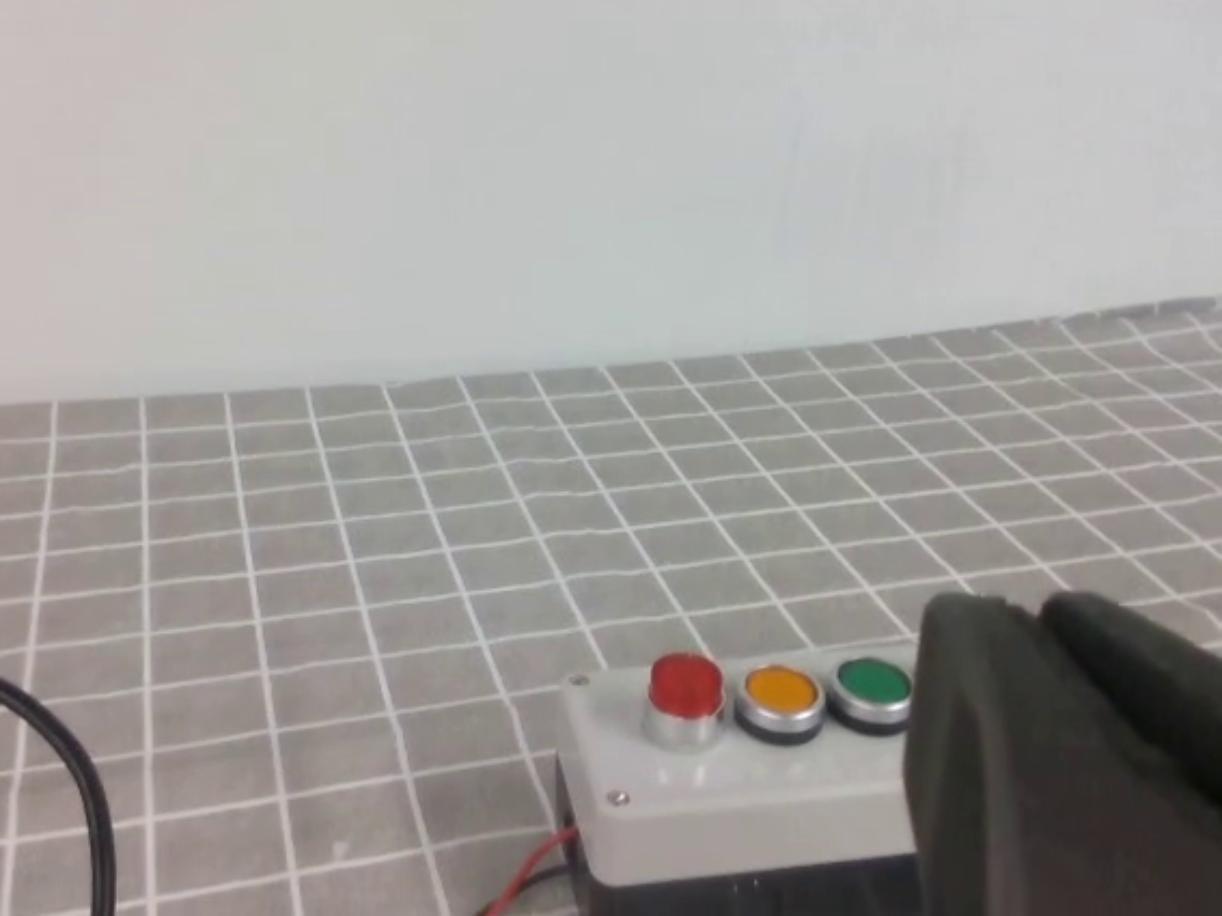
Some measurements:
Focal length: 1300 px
width across the button at pixel (779,705): 0.028 meters
the button at pixel (779,705) depth (from camera): 0.432 meters
